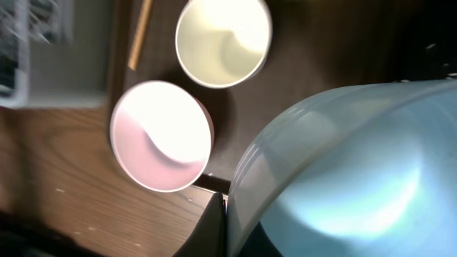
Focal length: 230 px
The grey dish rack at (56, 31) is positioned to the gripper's left.
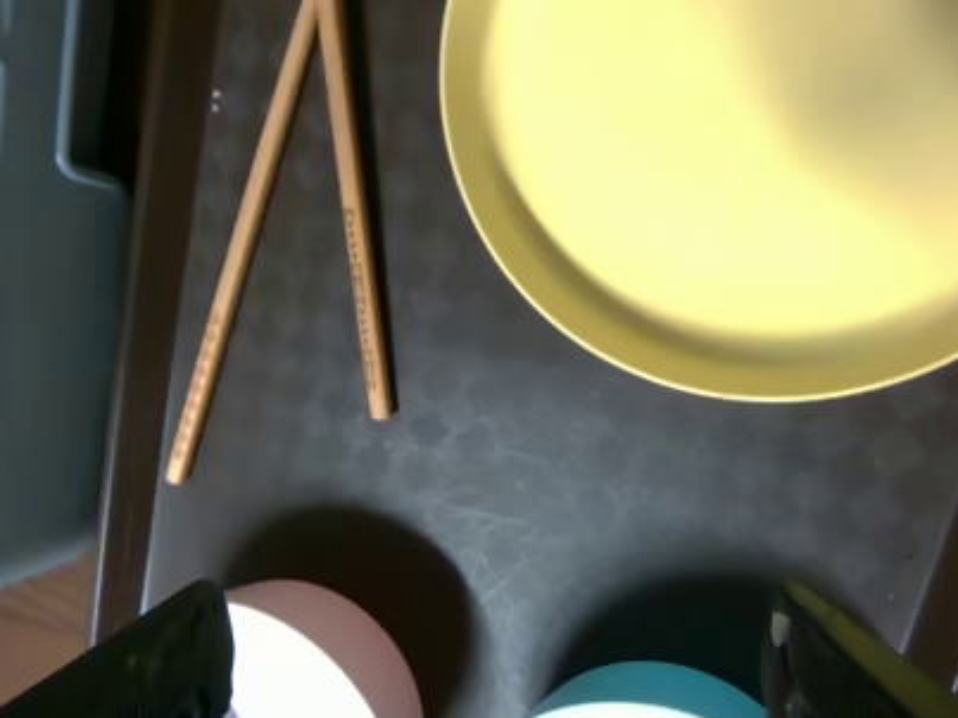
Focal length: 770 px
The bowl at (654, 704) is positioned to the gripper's right.
